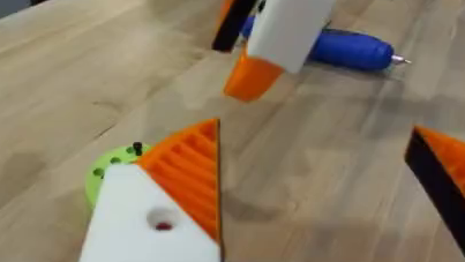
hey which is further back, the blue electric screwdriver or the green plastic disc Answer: the blue electric screwdriver
